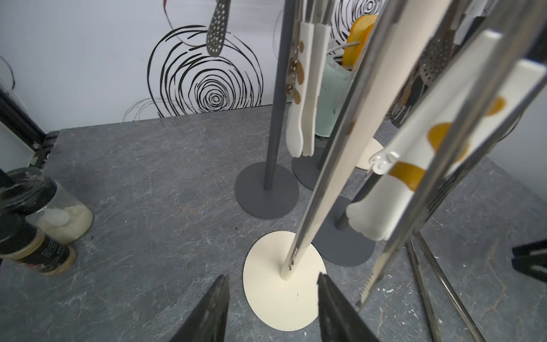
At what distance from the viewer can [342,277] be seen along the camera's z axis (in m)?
0.327

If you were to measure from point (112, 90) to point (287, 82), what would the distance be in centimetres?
49.9

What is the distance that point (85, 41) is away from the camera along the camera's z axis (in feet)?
1.297

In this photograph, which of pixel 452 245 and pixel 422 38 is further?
pixel 452 245

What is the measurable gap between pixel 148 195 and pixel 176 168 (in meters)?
0.077

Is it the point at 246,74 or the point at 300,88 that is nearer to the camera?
the point at 300,88

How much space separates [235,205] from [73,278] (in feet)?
0.854

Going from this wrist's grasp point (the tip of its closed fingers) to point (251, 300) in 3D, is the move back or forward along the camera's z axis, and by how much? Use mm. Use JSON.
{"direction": "forward", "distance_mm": 195}

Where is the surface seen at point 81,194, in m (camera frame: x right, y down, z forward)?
(-0.365, 0.038, 0.366)

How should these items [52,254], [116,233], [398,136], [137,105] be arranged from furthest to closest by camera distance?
1. [137,105]
2. [116,233]
3. [52,254]
4. [398,136]

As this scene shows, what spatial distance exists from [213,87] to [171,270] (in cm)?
45.3

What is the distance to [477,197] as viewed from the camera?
0.467 metres

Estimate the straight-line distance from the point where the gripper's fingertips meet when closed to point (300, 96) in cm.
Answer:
15.8

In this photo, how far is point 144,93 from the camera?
0.499 meters

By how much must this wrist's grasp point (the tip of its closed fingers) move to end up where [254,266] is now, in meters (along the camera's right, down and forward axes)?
(-0.028, 0.096, 0.224)

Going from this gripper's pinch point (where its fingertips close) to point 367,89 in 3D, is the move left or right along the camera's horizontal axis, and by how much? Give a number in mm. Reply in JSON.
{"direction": "right", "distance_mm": 45}

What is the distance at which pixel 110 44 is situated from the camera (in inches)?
16.24

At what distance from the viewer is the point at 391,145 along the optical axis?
0.108 meters

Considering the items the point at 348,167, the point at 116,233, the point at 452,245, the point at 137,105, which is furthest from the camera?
the point at 137,105

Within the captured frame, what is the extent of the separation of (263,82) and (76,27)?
425mm

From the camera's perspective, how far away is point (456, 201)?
1.484 feet

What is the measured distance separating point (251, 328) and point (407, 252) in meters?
0.311

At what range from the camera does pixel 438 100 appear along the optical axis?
0.294ft

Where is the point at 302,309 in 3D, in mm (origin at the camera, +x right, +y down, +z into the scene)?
(47, 194, 290)

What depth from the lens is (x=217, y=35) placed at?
0.671 ft

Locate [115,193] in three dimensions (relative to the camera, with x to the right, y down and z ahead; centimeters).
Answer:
(-30.7, 3.7, 37.4)

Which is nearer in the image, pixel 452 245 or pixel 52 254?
pixel 52 254
